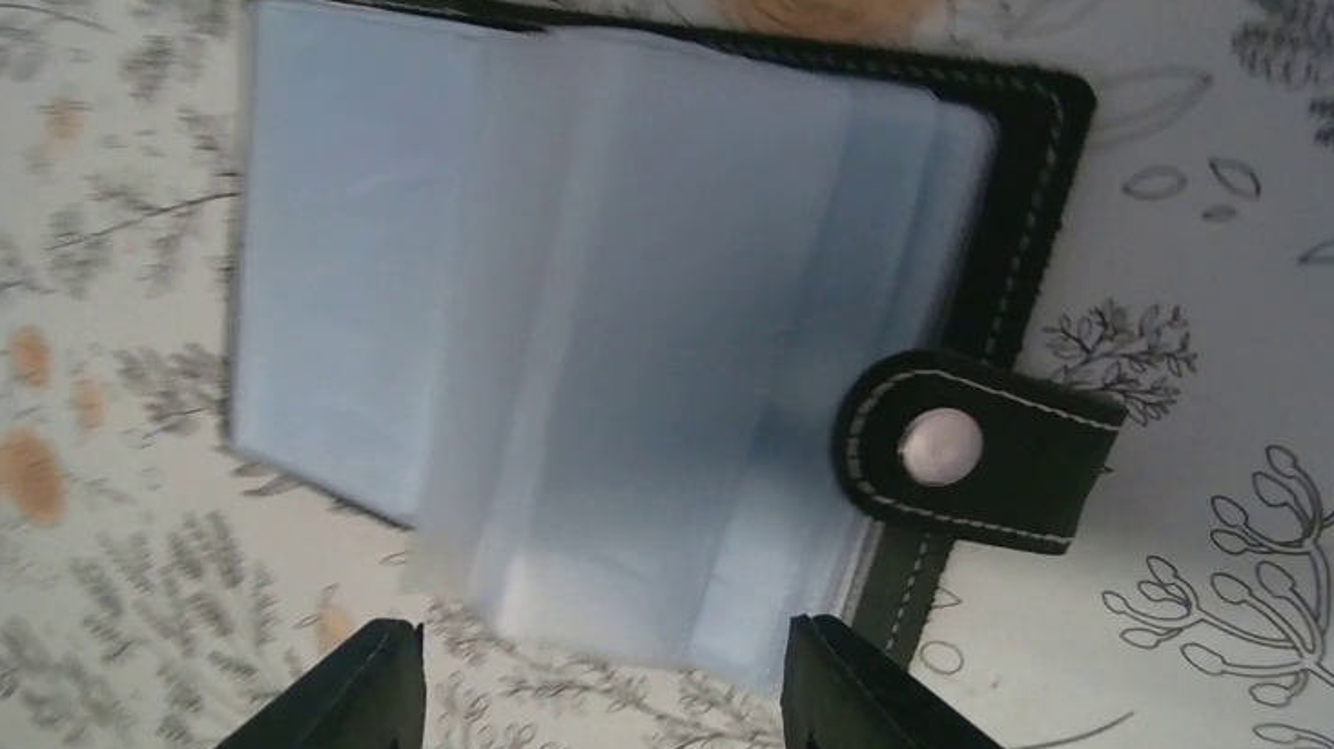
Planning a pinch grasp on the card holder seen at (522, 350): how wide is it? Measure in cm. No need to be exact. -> ~11 cm
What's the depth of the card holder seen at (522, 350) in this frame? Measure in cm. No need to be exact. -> ~14 cm
